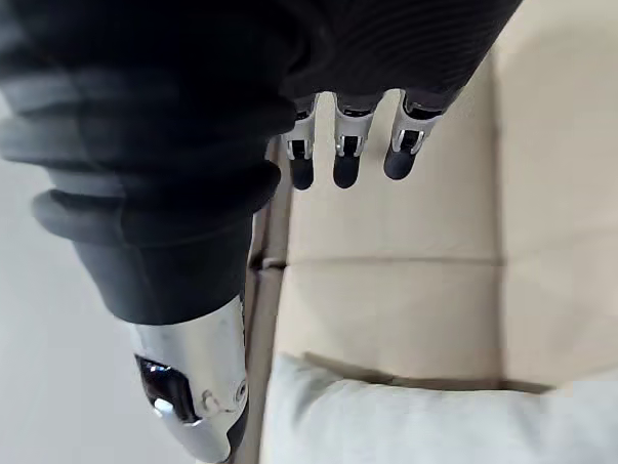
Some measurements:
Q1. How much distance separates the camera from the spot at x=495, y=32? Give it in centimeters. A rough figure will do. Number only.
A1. 7

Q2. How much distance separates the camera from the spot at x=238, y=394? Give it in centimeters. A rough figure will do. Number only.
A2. 8

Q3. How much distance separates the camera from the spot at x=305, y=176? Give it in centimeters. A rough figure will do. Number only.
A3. 20

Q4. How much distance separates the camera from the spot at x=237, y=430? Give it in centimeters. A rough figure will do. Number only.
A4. 8

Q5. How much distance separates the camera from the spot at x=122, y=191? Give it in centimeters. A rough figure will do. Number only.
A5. 5

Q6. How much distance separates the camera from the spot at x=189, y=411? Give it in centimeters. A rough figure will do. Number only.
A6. 7

